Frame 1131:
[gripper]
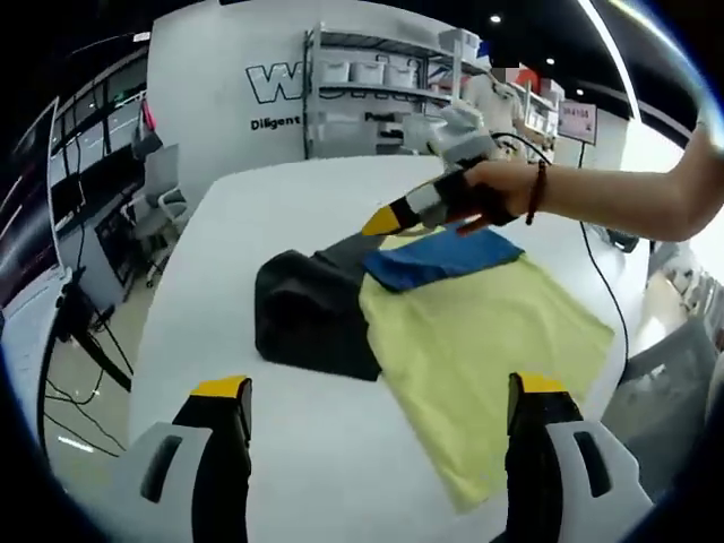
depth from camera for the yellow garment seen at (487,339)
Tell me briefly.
About 25.0 cm from the camera.
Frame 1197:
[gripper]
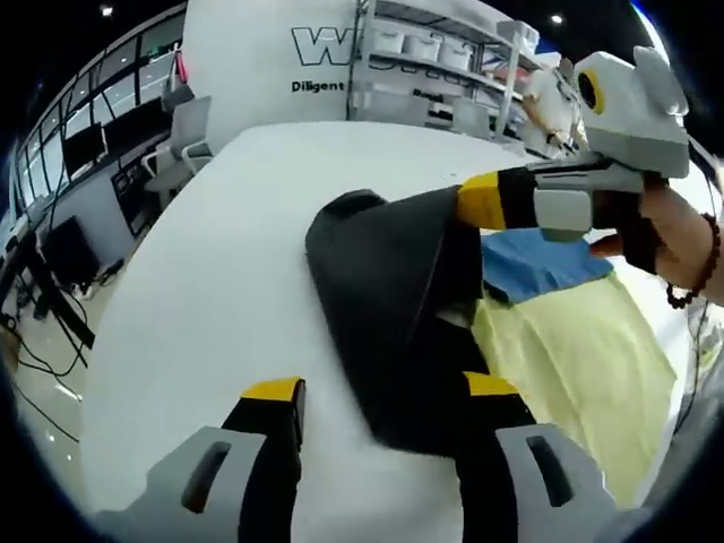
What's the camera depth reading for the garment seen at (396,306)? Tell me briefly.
11.9 cm or so.
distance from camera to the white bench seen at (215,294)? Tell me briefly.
16.2 cm or so.
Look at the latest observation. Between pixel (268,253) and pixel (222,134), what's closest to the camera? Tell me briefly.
The closer one is pixel (268,253).
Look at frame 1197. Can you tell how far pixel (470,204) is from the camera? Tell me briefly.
Roughly 11.7 cm from the viewpoint.
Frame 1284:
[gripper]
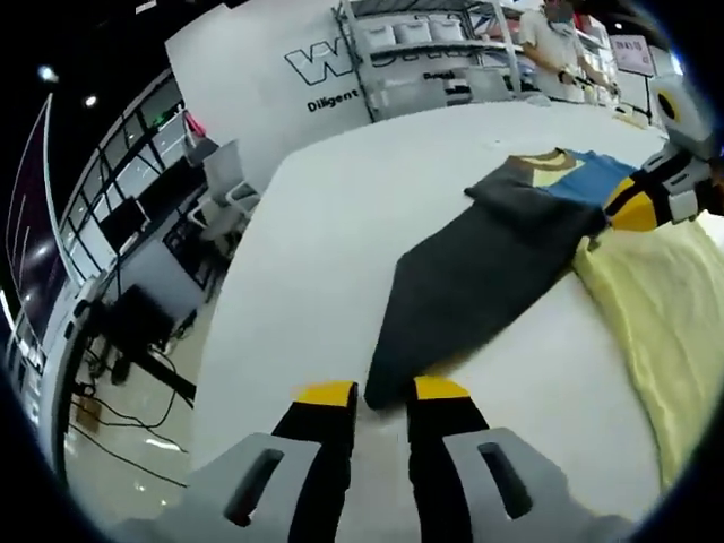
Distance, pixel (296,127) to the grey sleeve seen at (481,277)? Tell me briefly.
Approximately 253.2 cm.
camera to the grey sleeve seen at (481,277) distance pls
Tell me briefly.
Looks like 15.2 cm.
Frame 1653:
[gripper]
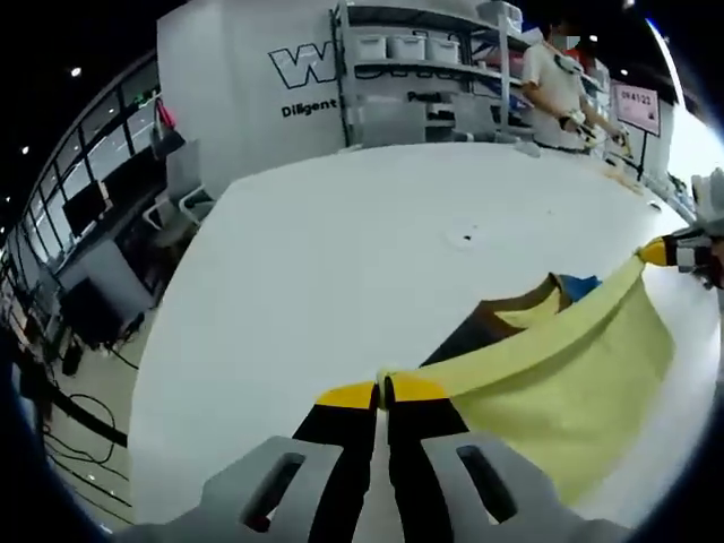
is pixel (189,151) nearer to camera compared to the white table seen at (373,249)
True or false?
False
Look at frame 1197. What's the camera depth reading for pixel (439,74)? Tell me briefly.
Roughly 196.7 cm from the viewpoint.
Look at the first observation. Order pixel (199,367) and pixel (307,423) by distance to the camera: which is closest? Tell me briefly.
Pixel (307,423) is nearer the lens.
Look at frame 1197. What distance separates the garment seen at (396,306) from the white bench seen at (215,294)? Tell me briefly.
Looks like 14.1 cm.
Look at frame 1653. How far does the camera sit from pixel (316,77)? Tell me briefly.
It's roughly 170.1 cm from the lens.
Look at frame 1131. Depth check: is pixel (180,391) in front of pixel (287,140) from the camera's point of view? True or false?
True
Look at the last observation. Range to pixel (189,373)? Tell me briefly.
Depth: 19.0 cm.
